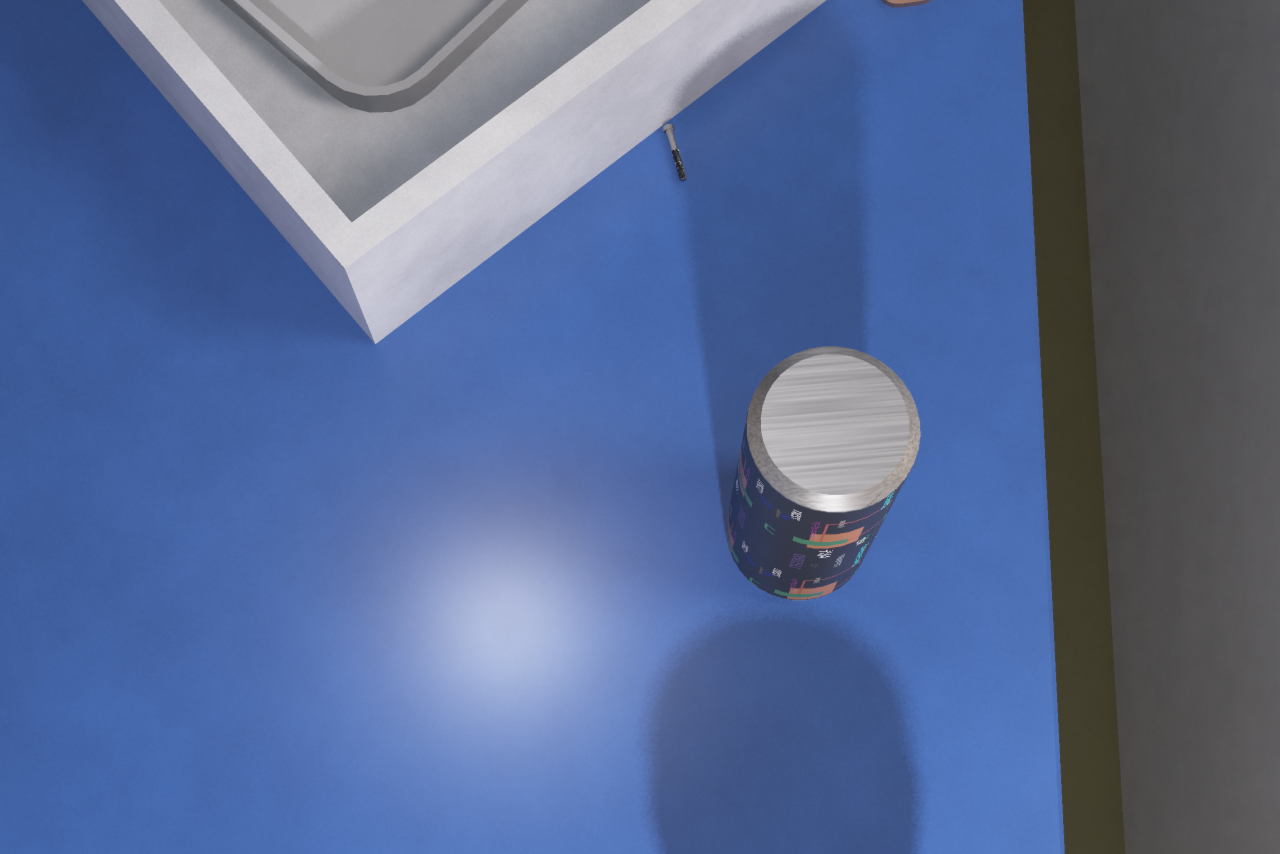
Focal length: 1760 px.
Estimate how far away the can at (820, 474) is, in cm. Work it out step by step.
Real size: about 5.1 cm
Endpoints: (743, 434), (888, 511)
Size in pixels = sqrt((888 - 743)^2 + (511 - 434)^2) = 164 px
Distance from the camera = focal length * real size / size in pixels = 1760 * 5.1 / 164 = 54.7 cm
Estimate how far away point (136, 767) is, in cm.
63.2
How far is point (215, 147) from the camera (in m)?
0.686
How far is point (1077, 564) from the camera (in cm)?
147.3
